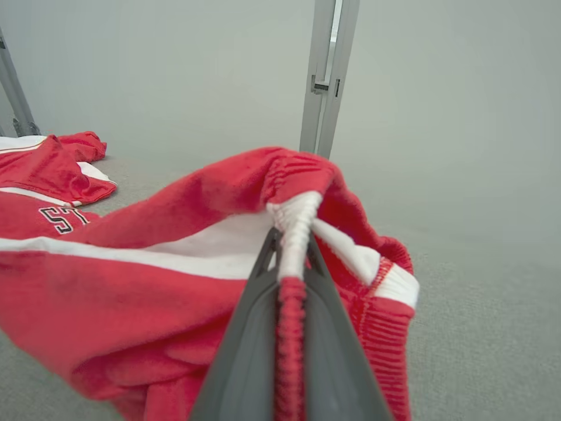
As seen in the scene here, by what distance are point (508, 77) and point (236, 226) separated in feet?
2.04

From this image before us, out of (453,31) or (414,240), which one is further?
(453,31)

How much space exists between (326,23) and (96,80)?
2.170 ft

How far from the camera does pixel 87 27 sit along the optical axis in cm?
72.1

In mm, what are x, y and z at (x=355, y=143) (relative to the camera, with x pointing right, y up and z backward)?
(169, 151, -655)

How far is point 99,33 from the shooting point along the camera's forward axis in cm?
71.7

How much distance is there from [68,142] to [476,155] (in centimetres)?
78.8

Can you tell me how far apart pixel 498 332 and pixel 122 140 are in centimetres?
99.1

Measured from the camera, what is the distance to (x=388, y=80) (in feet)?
1.86

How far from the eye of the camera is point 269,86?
25.65 inches

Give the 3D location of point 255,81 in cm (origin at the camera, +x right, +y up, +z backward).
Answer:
(-5.9, 29.5, -65.6)

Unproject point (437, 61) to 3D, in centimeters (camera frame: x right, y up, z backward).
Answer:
(28.9, 27.4, -52.4)

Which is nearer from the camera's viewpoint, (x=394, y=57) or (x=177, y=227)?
(x=177, y=227)

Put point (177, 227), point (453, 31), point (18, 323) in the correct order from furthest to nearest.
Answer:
point (453, 31)
point (18, 323)
point (177, 227)

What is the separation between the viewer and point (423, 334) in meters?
0.27

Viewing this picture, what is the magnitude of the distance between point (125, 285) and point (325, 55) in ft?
1.97

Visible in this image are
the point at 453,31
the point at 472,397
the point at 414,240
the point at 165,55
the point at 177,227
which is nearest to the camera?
the point at 177,227

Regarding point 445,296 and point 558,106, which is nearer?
point 445,296

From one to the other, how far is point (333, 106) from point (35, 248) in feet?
1.94

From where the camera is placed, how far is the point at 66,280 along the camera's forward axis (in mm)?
138

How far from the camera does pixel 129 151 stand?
35.41 inches

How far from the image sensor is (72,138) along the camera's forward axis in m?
0.51

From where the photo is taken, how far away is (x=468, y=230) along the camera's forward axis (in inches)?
26.35
